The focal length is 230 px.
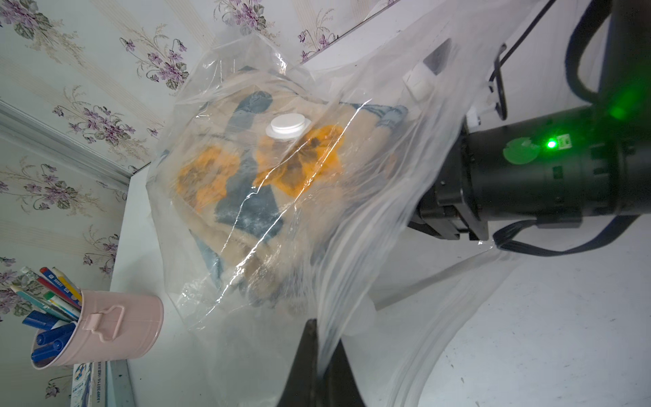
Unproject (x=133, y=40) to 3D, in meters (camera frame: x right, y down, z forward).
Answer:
(-0.381, -0.302, 0.457)

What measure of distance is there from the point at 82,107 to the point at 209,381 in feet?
2.01

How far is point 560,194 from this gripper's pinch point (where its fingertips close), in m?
0.14

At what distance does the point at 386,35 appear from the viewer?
469mm

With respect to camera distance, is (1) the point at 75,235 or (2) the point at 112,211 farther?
(2) the point at 112,211

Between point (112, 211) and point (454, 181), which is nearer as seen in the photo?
point (454, 181)

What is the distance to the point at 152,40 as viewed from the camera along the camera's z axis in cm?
46.5

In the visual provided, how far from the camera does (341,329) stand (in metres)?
0.08

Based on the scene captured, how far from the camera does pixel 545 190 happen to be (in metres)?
0.12

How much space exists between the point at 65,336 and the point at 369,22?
733 millimetres

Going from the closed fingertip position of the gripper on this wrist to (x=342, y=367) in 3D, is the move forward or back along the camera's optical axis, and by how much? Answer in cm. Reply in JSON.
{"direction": "back", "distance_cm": 2.8}

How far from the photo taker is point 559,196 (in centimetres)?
12.0

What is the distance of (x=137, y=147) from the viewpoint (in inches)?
24.25

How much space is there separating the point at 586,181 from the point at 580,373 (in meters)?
0.19

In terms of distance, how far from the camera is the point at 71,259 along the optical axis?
48.5cm

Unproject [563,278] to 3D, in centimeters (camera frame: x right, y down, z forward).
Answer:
(23.2, 7.0, 21.8)

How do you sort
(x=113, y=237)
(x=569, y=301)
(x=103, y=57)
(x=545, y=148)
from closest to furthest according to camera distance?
(x=545, y=148) < (x=569, y=301) < (x=103, y=57) < (x=113, y=237)

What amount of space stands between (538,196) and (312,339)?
139 millimetres

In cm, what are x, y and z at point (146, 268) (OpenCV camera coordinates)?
(-35.0, 12.5, 45.2)

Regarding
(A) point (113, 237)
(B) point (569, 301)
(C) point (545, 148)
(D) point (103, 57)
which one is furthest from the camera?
(A) point (113, 237)

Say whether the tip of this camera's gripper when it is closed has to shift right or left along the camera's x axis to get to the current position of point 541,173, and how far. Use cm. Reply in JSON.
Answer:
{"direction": "right", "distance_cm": 11.6}

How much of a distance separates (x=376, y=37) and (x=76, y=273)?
788 millimetres

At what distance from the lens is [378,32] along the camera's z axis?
1.594ft

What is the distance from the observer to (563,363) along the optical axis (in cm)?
19.7

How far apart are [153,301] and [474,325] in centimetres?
47.0

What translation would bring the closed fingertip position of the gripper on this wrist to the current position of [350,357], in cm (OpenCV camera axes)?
(3.2, 11.9, 16.8)

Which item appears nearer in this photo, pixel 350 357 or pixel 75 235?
pixel 350 357
